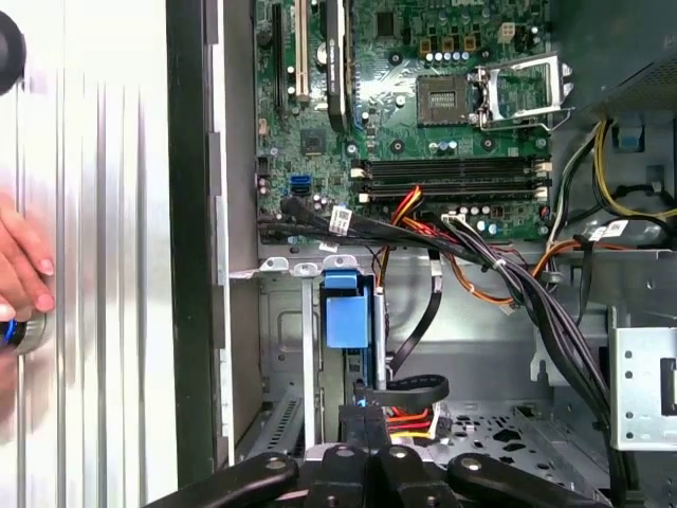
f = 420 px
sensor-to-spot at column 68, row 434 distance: 0.390 metres
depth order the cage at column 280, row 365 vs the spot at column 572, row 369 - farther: the cage at column 280, row 365
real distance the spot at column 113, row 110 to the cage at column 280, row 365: 0.280 metres
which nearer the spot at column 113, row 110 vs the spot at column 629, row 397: the spot at column 629, row 397
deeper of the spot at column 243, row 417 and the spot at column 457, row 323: the spot at column 457, row 323
